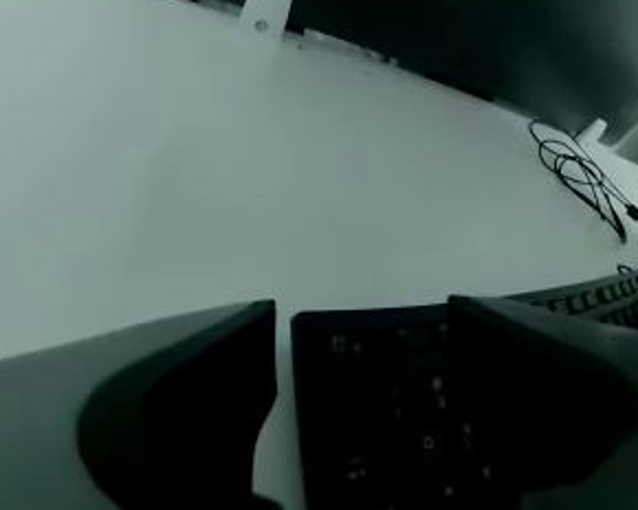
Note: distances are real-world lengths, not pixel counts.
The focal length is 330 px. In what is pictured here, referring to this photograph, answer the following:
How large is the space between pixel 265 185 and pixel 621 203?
528mm

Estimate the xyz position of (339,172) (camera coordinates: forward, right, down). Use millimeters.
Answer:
(211, 13, -53)

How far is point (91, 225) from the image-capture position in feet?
0.46

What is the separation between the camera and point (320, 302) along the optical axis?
16.4 centimetres

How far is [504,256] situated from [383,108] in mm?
163

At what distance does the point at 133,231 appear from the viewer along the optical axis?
0.483 ft

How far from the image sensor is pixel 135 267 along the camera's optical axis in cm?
14.1

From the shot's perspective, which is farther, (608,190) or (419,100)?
(608,190)

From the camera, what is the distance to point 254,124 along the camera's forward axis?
0.20m

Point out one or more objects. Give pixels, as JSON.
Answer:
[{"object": "keyboard", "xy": [403, 467]}]

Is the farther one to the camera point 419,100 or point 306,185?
point 419,100

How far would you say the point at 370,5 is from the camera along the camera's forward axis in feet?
0.81

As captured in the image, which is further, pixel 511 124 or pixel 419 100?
pixel 511 124

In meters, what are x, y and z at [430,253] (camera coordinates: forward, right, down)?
(0.204, 0.069, 0.001)

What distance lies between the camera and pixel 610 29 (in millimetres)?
254

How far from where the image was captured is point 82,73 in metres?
0.17

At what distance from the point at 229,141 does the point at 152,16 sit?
15.6cm

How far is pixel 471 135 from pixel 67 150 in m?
0.34
